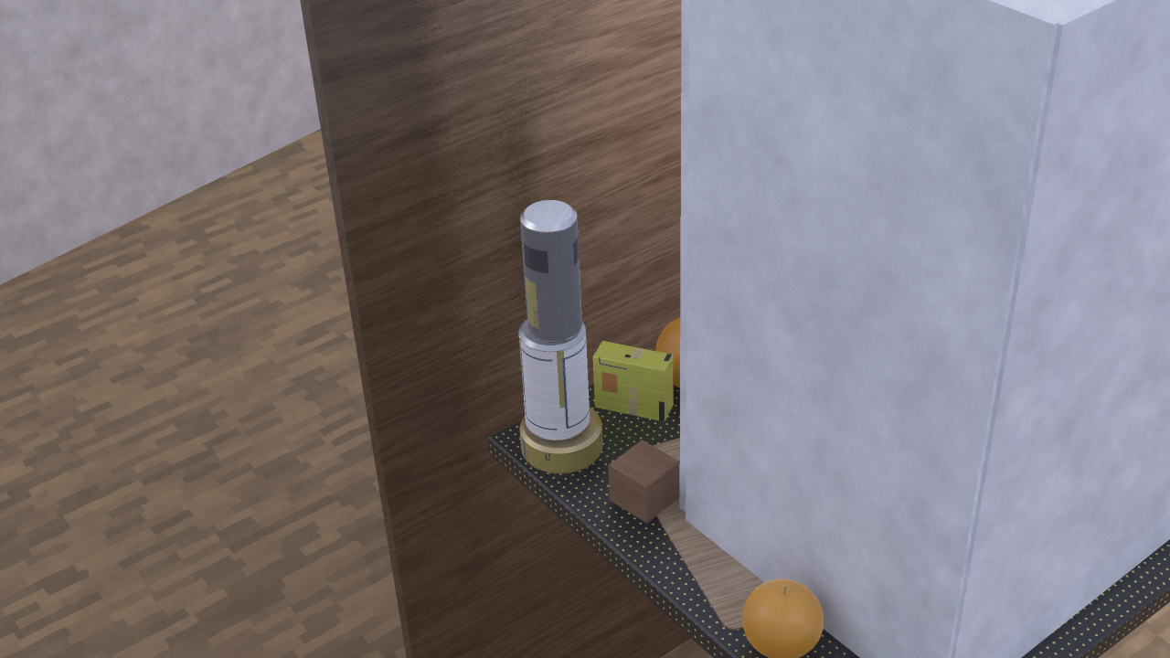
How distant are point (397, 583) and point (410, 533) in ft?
0.299

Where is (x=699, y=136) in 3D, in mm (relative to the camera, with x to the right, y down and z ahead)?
(92, -154, 1174)

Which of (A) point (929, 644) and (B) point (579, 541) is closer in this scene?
(A) point (929, 644)

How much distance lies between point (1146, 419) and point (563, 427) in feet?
1.811

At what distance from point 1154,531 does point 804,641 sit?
36.0 centimetres

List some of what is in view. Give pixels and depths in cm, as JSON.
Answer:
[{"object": "box", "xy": [632, 380], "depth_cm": 154.5}]

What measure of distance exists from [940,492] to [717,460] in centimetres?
27.6

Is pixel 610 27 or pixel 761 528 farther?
pixel 610 27

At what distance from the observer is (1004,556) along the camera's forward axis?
1.162 metres

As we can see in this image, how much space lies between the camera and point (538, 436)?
149.1 centimetres

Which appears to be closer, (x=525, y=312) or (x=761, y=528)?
(x=761, y=528)

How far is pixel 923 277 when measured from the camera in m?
1.035

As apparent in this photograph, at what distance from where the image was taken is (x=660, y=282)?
2.004 m

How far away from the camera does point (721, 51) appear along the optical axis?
1110 mm

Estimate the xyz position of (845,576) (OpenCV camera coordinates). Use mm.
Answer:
(224, 212, 1261)

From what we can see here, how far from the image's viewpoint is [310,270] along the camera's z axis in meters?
3.421

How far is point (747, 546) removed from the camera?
1370mm

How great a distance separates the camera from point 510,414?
1.940 meters
